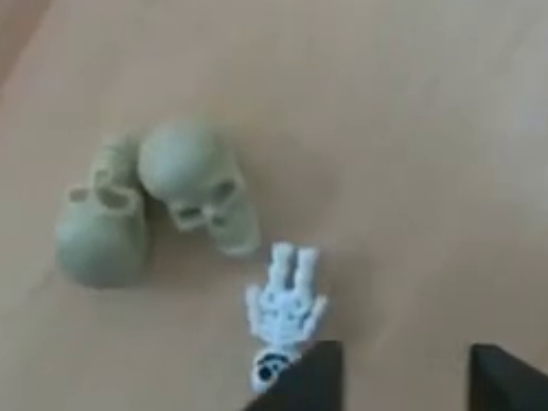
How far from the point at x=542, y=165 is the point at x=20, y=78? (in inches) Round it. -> 5 in
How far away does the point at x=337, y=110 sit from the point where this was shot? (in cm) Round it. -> 17 cm
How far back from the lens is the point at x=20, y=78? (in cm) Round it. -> 18 cm
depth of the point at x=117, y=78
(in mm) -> 175 mm
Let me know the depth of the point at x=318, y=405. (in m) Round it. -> 0.08 m
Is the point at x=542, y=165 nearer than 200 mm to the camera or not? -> yes
